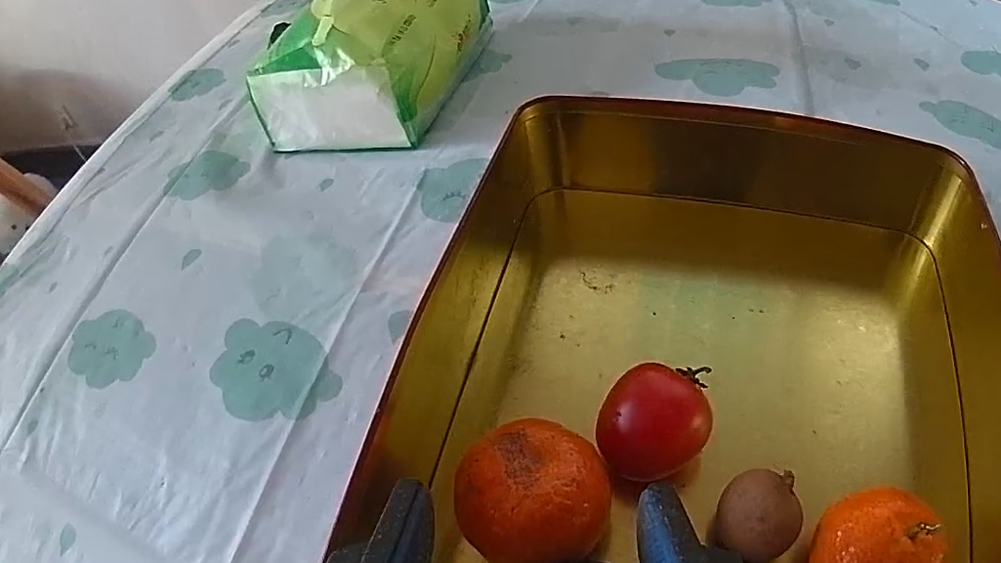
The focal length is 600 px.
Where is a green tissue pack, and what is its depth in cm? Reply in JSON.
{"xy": [372, 69], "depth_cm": 25.6}
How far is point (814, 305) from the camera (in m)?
0.20
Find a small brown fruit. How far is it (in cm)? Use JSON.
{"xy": [760, 517], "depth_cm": 14.6}
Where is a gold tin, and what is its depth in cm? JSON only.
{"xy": [725, 148], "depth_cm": 21.1}
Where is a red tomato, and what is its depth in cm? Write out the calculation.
Location: (652, 422)
Edges: (595, 427), (713, 427)
Size in pixels = 713 - 595 = 118 px
True size ≈ 3.4 cm
Distance = focal length * true size / size in pixels = 600 * 3.4 / 118 = 17.3 cm
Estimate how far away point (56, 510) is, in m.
0.19
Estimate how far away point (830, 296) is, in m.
0.21
